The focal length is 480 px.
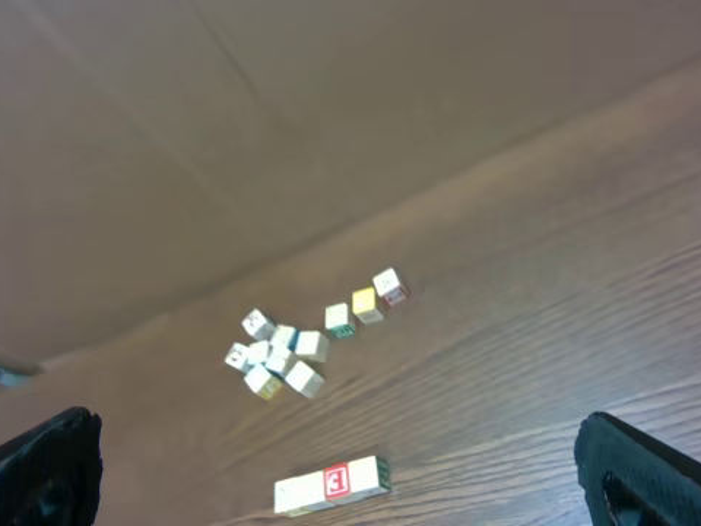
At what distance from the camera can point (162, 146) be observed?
604 mm

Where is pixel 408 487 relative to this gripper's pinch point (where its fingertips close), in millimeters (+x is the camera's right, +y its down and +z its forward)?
(58, 193, 384)

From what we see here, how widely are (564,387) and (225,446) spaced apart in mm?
427

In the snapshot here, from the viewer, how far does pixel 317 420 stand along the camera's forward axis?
0.58 metres

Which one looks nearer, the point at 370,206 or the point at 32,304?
the point at 370,206

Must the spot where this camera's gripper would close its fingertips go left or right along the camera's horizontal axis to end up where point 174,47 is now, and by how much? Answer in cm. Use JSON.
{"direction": "left", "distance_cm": 19.2}

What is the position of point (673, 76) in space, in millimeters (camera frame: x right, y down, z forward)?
(410, -236, 593)

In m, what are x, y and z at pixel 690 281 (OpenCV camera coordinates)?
(0.328, 0.018, 0.454)

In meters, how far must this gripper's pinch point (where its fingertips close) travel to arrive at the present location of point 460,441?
0.42

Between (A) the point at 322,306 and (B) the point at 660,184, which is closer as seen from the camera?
(B) the point at 660,184

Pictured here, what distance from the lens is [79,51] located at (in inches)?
19.82

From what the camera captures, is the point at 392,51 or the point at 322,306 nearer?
the point at 392,51

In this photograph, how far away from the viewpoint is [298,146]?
2.045 ft

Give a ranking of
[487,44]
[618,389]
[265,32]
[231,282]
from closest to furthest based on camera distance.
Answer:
1. [618,389]
2. [265,32]
3. [487,44]
4. [231,282]

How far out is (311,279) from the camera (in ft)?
2.37

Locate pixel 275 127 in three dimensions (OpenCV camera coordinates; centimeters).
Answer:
(-9.6, -17.1, 59.9)

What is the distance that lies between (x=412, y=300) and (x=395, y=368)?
9.3cm

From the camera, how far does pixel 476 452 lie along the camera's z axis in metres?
0.47

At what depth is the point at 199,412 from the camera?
68.4 centimetres

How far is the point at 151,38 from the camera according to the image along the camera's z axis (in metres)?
0.50

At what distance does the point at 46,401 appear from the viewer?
0.91 meters

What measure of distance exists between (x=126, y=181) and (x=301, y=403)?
37.9 centimetres

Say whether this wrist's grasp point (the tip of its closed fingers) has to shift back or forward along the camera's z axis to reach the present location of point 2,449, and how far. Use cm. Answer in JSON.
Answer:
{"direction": "back", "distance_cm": 2.1}

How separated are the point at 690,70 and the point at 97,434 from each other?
739 mm

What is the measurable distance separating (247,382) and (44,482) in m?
0.57

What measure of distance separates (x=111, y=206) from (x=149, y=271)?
0.468 feet

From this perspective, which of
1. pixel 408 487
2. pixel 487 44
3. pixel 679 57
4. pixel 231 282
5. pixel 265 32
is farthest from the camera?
pixel 231 282
